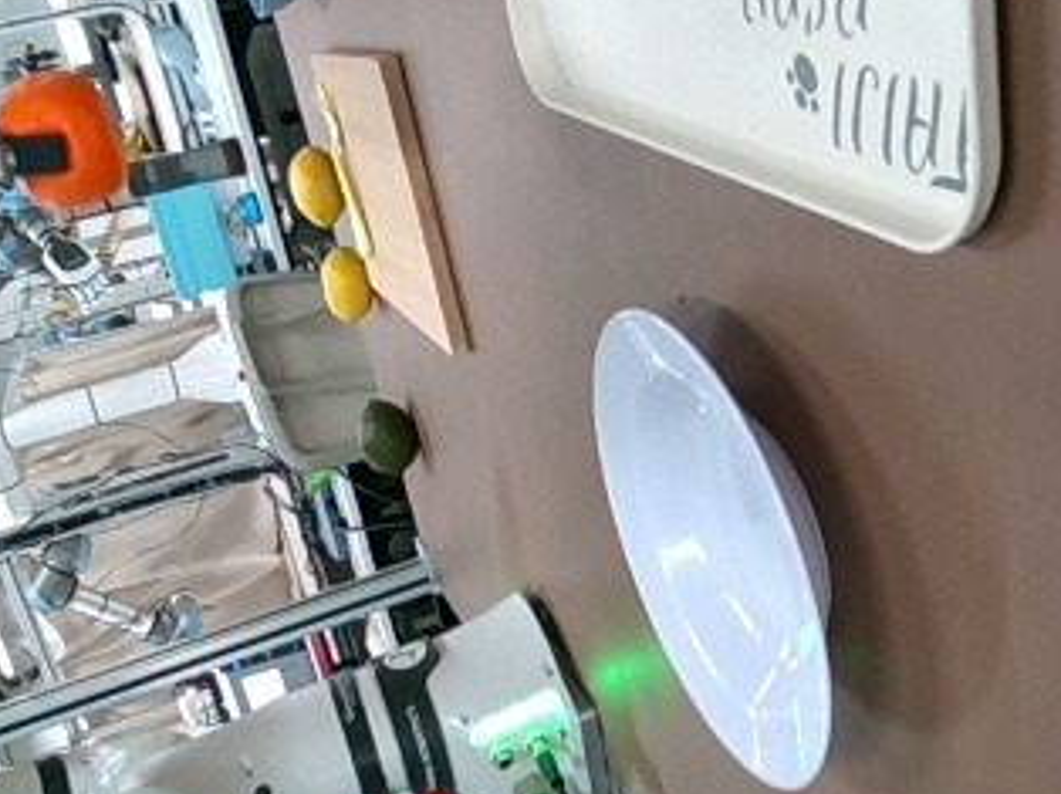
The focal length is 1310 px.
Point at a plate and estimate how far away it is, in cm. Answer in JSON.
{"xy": [714, 549], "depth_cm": 62.8}
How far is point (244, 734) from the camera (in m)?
1.01
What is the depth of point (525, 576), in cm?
113.6
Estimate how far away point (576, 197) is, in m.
0.70
